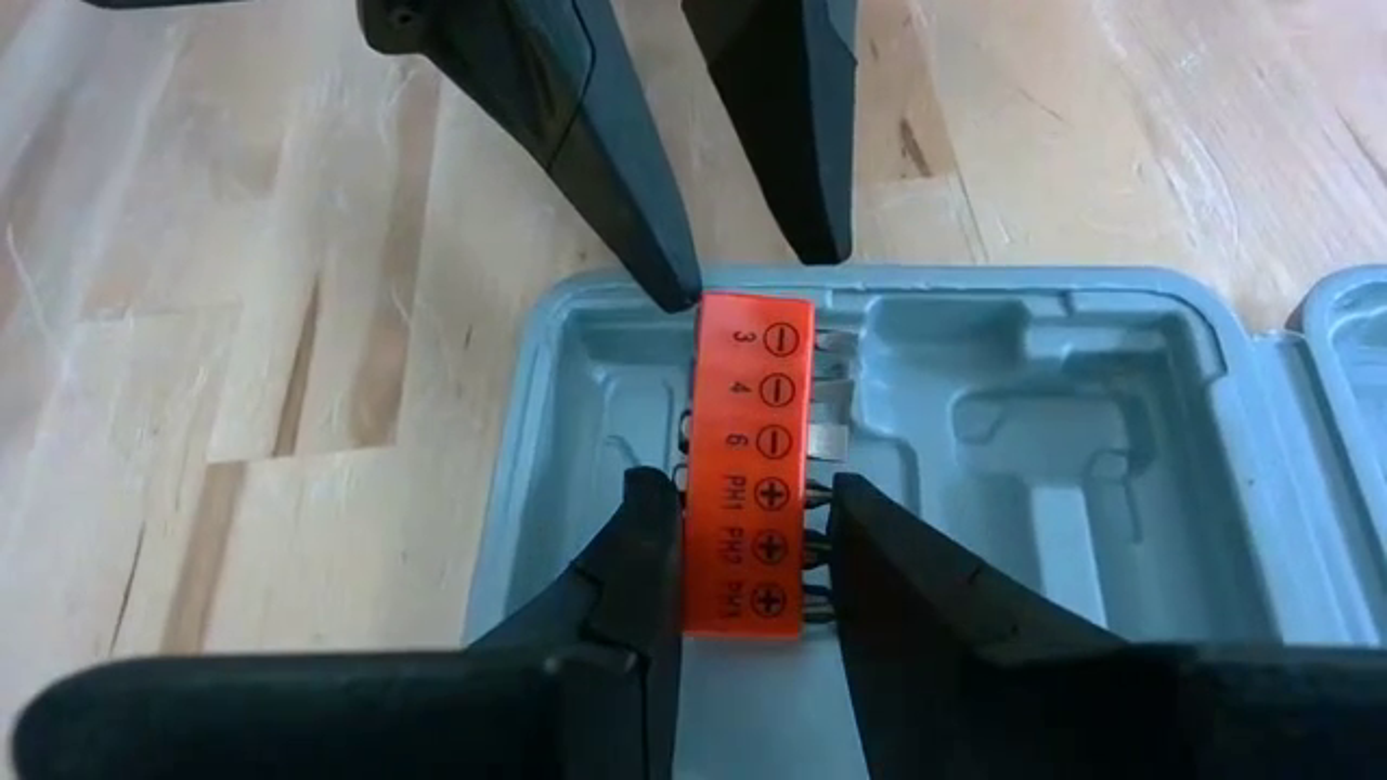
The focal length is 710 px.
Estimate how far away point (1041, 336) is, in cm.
13.4
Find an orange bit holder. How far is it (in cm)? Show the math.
Pixel: (753, 371)
Opposite edges: (740, 638), (755, 298)
Size in pixels = sqrt((755 - 740)^2 + (638 - 298)^2) = 340 px
Physical size: about 5.2 cm
Depth = focal length * physical size / size in pixels = 710 * 5.2 / 340 = 10.9 cm
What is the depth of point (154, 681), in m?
0.034
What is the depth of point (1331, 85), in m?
0.170
